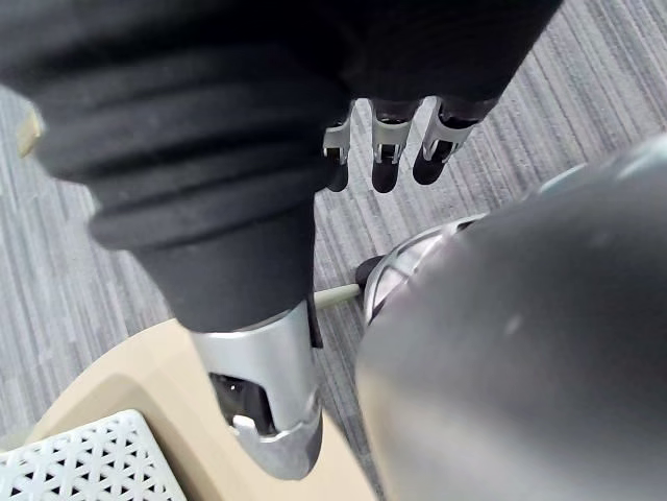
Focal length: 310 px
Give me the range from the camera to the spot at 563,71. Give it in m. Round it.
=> 0.51 metres
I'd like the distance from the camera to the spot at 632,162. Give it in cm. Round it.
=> 14 centimetres
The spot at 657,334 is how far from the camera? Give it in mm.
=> 65 millimetres
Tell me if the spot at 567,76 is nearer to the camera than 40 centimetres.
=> no
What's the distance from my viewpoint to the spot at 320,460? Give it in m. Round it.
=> 0.21 metres
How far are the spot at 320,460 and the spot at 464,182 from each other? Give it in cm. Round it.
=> 51 centimetres
